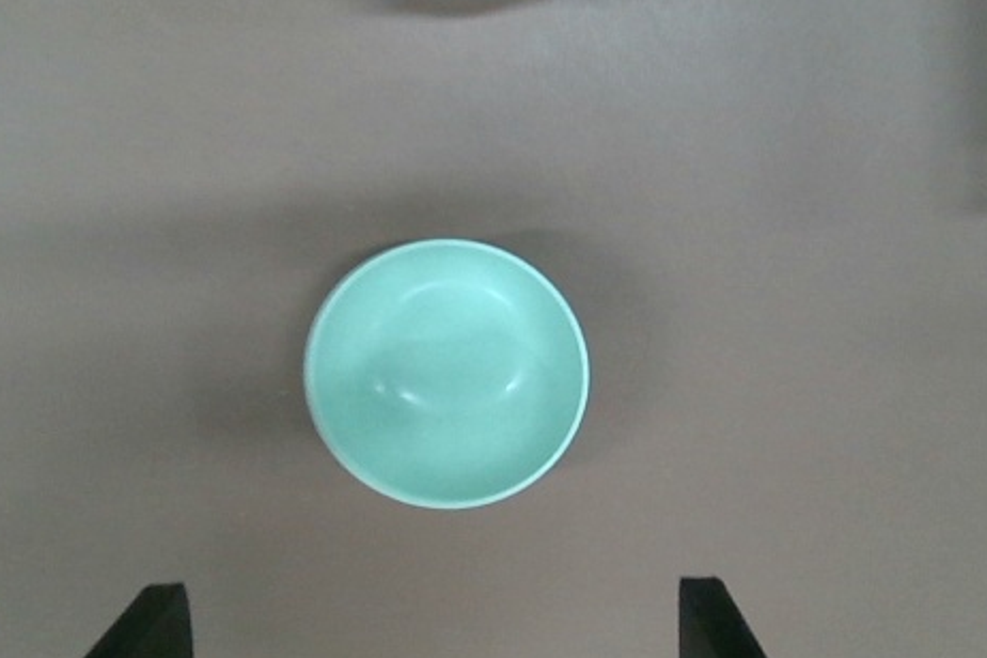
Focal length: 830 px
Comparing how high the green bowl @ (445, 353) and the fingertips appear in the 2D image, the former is higher.
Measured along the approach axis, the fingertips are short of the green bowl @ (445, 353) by 27.3 centimetres.
